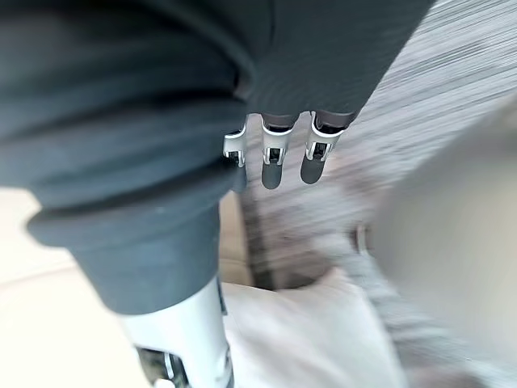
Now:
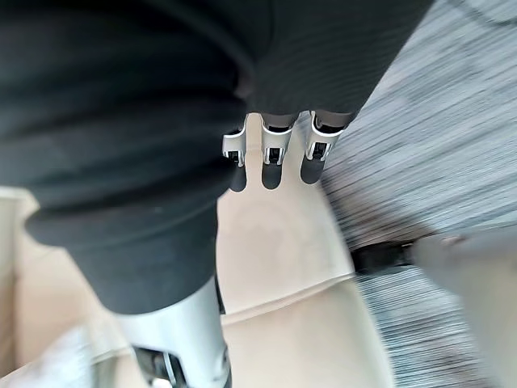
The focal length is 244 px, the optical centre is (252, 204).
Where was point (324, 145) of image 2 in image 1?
on the gripper
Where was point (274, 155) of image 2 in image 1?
on the gripper
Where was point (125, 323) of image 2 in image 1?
on the gripper
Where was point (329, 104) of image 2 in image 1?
on the gripper
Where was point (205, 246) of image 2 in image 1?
on the gripper
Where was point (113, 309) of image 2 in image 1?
on the gripper
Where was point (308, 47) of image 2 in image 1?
on the gripper
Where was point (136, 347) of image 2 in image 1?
on the gripper
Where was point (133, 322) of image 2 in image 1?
on the gripper
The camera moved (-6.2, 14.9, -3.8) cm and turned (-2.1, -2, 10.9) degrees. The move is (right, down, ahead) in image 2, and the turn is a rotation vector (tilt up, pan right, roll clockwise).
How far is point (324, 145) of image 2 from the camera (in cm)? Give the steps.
Match in image 1: it moves with the camera, so can't triangulate
Depth by eye ≈ 15.1 cm
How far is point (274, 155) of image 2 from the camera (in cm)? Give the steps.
Match in image 1: it moves with the camera, so can't triangulate
Depth by eye ≈ 16.9 cm
